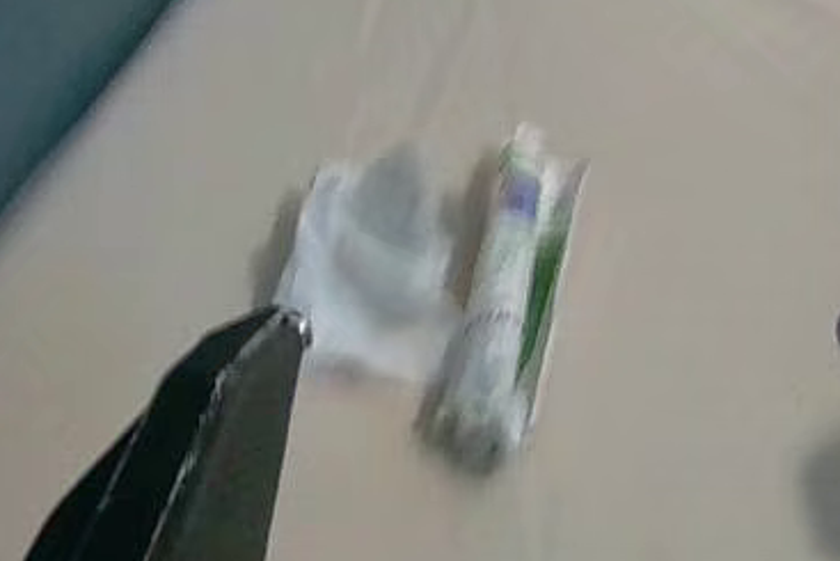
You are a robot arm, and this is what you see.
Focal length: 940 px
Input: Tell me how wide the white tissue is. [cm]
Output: Roughly 5 centimetres.
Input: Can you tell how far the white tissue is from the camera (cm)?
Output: Roughly 31 centimetres.
